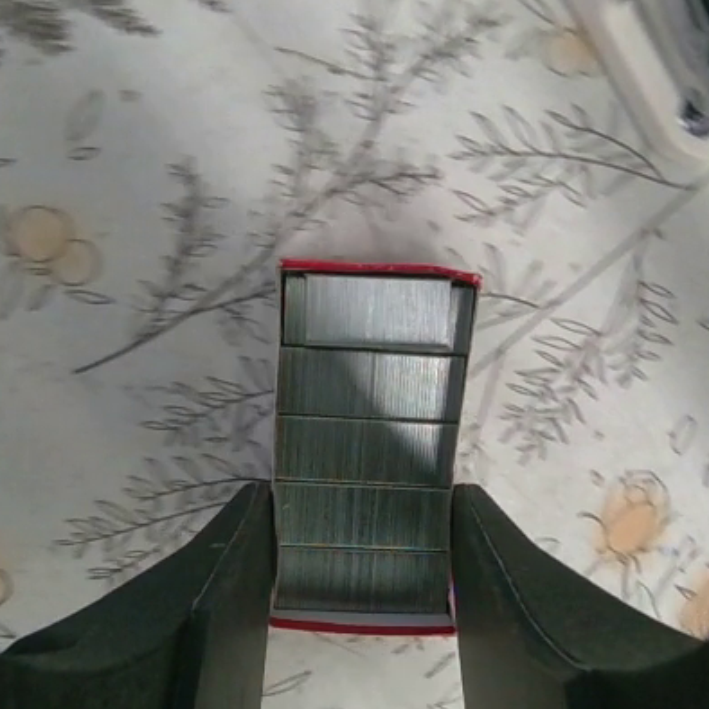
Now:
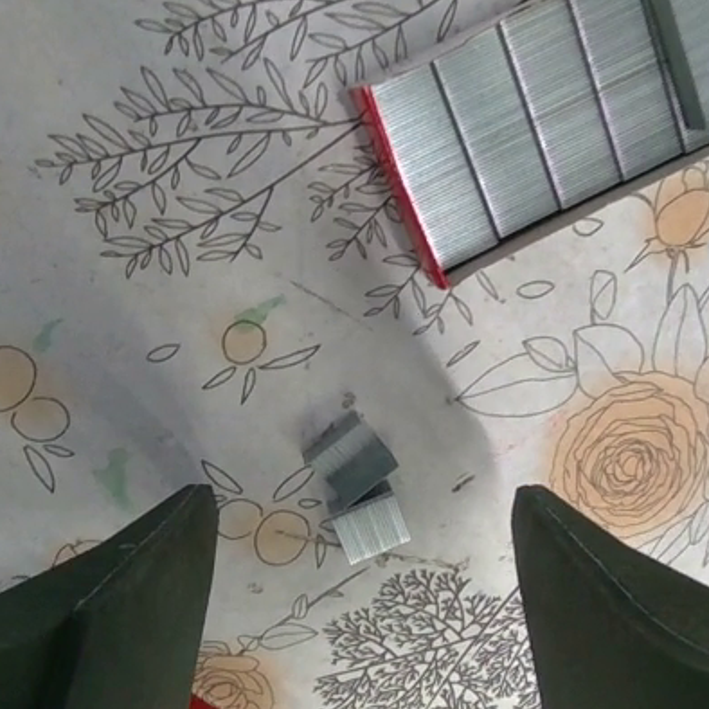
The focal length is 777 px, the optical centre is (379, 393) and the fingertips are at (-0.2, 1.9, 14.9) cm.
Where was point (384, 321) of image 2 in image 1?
[367, 645]
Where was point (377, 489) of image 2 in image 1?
out of view
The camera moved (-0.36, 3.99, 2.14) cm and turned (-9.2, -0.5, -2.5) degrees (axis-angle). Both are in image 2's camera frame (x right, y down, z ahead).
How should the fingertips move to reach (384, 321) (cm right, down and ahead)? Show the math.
Match in image 1: (367, 645)
Lens distortion: small
Without the rotation = (367, 645) rotated by (9.2, 0.5, 2.5) degrees = (366, 512)
Parallax in y = 512 - 321 = 191 px
Pixels from centre = 512 - 393 = 119 px
Depth = (focal length * move down - pixels from centre * move ahead) / parallax = (777 * 3.99 - 119 * 2.14) / 191 = (3100.23 - 254.66) / 191 = 2845.57 / 191 = 14.9 cm
Right of the camera = (x - centre x) * depth / focal length = (384 - 379) * 14.9 / 777 = 0.1 cm
Down from the camera = (y - centre y) * depth / focal length = (321 - 393) * 14.9 / 777 = -1.4 cm
Offset = (right, down, depth) - fingertips = (0.1, -1.4, 14.9) - (-0.2, 1.9, 14.9) = (0.3, -3.3, 0.0) cm
Would closing now pinch that exact spot? no
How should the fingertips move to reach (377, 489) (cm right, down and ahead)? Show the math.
Match in image 1: out of view, so can't triangulate
Depth ≈ 15.6 cm
Right of the camera = (x - centre x) * depth / focal length = (377 - 379) * 15.6 / 777 = 0.0 cm
Down from the camera = (y - centre y) * depth / focal length = (489 - 393) * 15.6 / 777 = 1.9 cm
Offset = (right, down, depth) - fingertips = (0.0, 1.9, 15.6) - (-0.2, 1.9, 14.9) = (0.2, 0.0, 0.7) cm
Would closing now pinch that exact spot? yes
